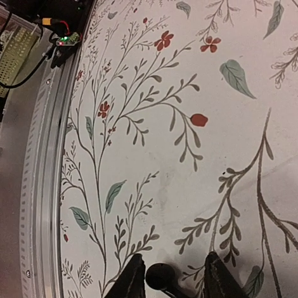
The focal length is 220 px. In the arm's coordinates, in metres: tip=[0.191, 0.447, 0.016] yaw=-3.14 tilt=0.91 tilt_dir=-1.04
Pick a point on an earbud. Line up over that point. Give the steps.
Earbud: pixel (160, 277)
Spot straight below the gripper: (187, 257)
Offset right in the picture ≈ -0.012 m
Offset up in the picture ≈ -0.011 m
Picture right, in the arm's axes = (cos(yaw), sin(yaw)) = (cos(-3.14), sin(-3.14)) = (-1.000, -0.002)
Picture up, in the arm's axes = (-sin(yaw), cos(yaw)) = (0.002, -1.000)
Move = offset right × picture right + offset up × picture up = -0.012 × (-1.000, -0.002) + (-0.011) × (0.002, -1.000) = (0.012, 0.011) m
Target = tip + move = (0.191, 0.447) + (0.012, 0.011) = (0.203, 0.458) m
Length of the move = √(0.012² + 0.011²) = 0.016 m
Lined up to begin with (within 0.02 m)? 0.016 < 0.02, so yes
